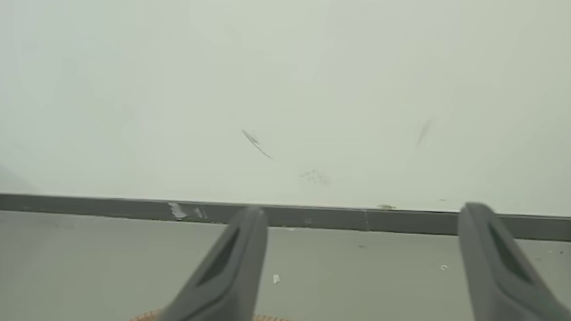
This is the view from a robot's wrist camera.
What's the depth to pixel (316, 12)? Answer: 56.0 centimeters
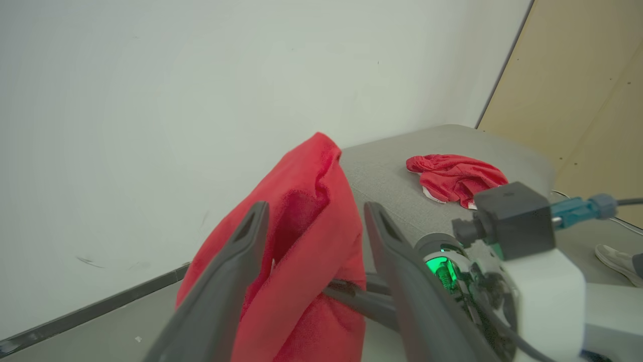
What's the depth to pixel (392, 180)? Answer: 60.5 centimeters
